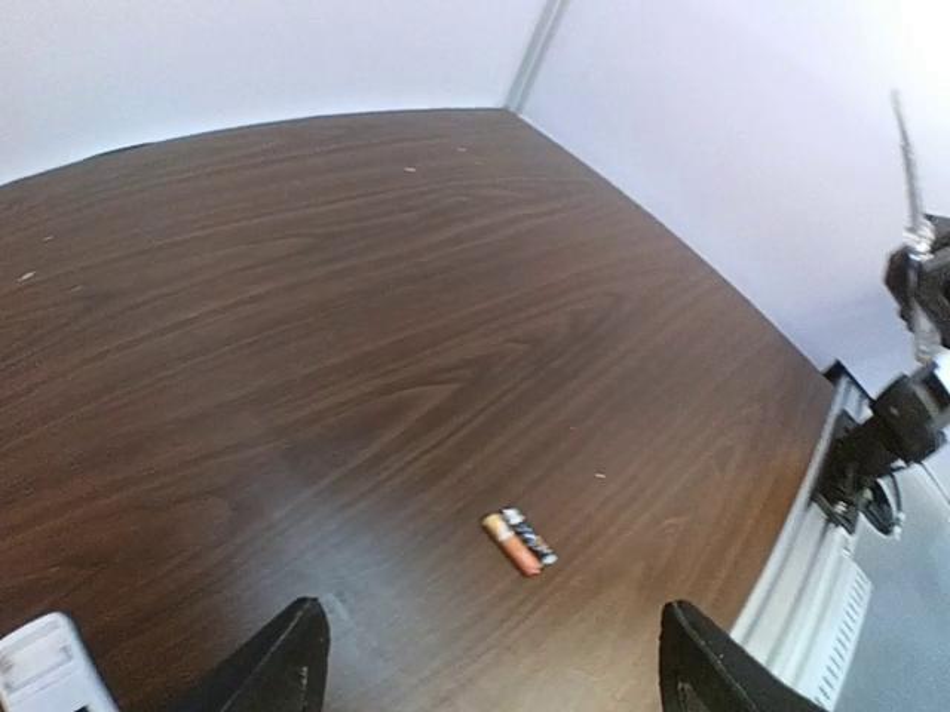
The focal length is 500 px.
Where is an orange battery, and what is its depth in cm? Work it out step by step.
Pixel: (520, 555)
Endpoints: (486, 516), (536, 573)
Size in pixels = sqrt((536 - 486)**2 + (573 - 516)**2) = 76 px
Physical size ~ 4.6 cm
Depth = focal length * physical size / size in pixels = 500 * 4.6 / 76 = 30.3 cm
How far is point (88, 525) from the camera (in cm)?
20.5
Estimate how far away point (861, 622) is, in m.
0.330
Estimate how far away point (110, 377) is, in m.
0.263
